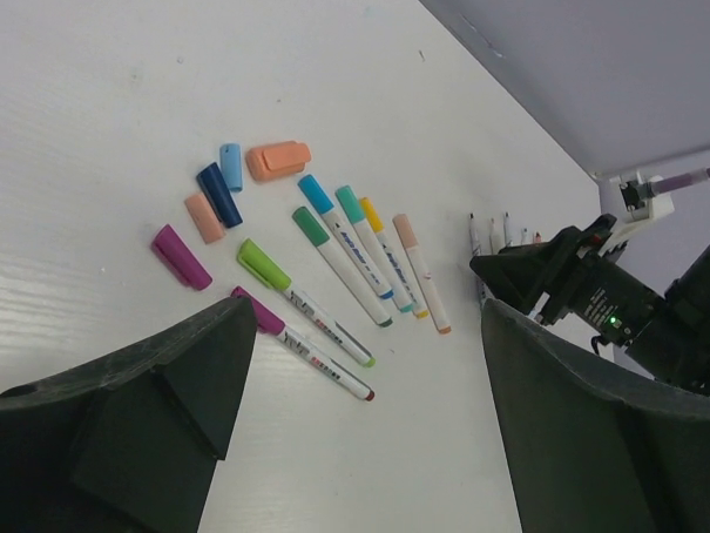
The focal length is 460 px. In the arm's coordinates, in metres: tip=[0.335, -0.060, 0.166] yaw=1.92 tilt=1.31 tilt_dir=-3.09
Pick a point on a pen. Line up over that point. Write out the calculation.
Pen: at (251, 256)
Where the gripper would land: (164, 338)
Gap right in the picture ≈ 0.045 m
Gap up in the picture ≈ 0.055 m
Picture right, in the arm's axes = (cos(yaw), sin(yaw)) = (cos(1.92), sin(1.92)) = (-0.342, 0.940)
Picture up, in the arm's axes = (-sin(yaw), cos(yaw)) = (-0.940, -0.342)
Move = gap right * picture right + gap up * picture up = 0.045 * (-0.342, 0.940) + 0.055 * (-0.940, -0.342) = (-0.067, 0.023) m
New position = tip + move = (0.335, -0.060) + (-0.067, 0.023) = (0.268, -0.037) m
Distance to move = sqrt((-0.067)^2 + 0.023^2) = 0.071 m
Lined up before moving (within 0.02 m)? 0.071 >= 0.02, so no
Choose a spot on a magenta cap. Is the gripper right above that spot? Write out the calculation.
Magenta cap: at (168, 245)
Where the gripper would land: (164, 338)
Gap right in the picture ≈ -0.008 m
Gap up in the picture ≈ 0.050 m
Picture right, in the arm's axes = (cos(yaw), sin(yaw)) = (cos(1.92), sin(1.92)) = (-0.342, 0.940)
Picture up, in the arm's axes = (-sin(yaw), cos(yaw)) = (-0.940, -0.342)
Move = gap right * picture right + gap up * picture up = -0.008 * (-0.342, 0.940) + 0.050 * (-0.940, -0.342) = (-0.044, -0.025) m
New position = tip + move = (0.335, -0.060) + (-0.044, -0.025) = (0.291, -0.085) m
Distance to move = sqrt((-0.044)^2 + (-0.025)^2) = 0.051 m
Lined up (within 0.02 m)? 0.051 >= 0.02, so no
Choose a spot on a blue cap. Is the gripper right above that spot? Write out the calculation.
Blue cap: at (309, 186)
Where the gripper would land: (164, 338)
Gap right in the picture ≈ 0.088 m
Gap up in the picture ≈ 0.119 m
Picture right, in the arm's axes = (cos(yaw), sin(yaw)) = (cos(1.92), sin(1.92)) = (-0.342, 0.940)
Picture up, in the arm's axes = (-sin(yaw), cos(yaw)) = (-0.940, -0.342)
Move = gap right * picture right + gap up * picture up = 0.088 * (-0.342, 0.940) + 0.119 * (-0.940, -0.342) = (-0.142, 0.042) m
New position = tip + move = (0.335, -0.060) + (-0.142, 0.042) = (0.193, -0.018) m
Distance to move = sqrt((-0.142)^2 + 0.042^2) = 0.148 m
Lined up (within 0.02 m)? 0.148 >= 0.02, so no
